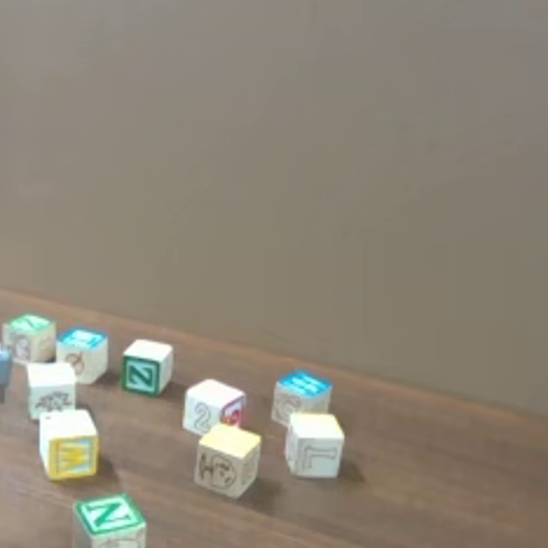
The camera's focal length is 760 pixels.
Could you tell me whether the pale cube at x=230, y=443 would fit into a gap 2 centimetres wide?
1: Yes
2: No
2

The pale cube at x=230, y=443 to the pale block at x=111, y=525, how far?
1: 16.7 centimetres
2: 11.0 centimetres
2

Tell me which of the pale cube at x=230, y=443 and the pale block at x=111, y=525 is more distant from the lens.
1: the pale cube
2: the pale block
1

